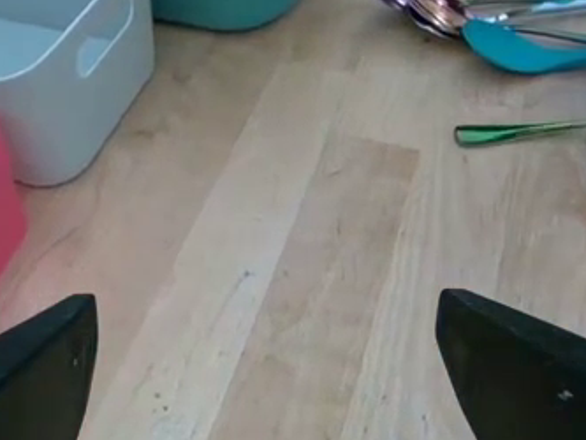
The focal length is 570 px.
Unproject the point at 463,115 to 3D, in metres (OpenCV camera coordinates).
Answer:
(0.091, -0.057, 0.324)

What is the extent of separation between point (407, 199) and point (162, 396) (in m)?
0.149

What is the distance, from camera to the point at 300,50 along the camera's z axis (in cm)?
35.8

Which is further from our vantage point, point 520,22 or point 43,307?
point 520,22

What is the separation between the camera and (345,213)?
11.19 inches

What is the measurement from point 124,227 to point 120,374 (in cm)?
7.6

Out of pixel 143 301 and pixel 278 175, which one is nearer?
pixel 143 301

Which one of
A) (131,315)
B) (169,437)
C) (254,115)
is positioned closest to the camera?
(169,437)

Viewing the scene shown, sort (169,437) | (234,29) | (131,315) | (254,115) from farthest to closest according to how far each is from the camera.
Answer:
1. (234,29)
2. (254,115)
3. (131,315)
4. (169,437)

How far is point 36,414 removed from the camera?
0.247 feet

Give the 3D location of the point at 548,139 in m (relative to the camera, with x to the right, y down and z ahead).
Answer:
(0.130, -0.041, 0.313)

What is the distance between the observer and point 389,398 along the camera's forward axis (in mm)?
232

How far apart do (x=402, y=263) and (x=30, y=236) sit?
0.593 feet

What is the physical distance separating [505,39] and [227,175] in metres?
0.179

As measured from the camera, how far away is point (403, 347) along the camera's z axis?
24.4cm

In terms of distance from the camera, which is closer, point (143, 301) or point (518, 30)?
point (143, 301)

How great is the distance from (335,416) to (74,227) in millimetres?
154

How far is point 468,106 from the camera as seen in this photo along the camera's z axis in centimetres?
32.8

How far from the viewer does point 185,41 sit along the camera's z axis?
14.30 inches

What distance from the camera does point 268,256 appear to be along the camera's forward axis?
0.269m

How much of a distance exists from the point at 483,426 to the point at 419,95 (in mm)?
260

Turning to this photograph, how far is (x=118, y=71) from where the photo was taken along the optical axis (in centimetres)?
29.8

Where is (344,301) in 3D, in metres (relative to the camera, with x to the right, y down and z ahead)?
(0.021, 0.036, 0.256)
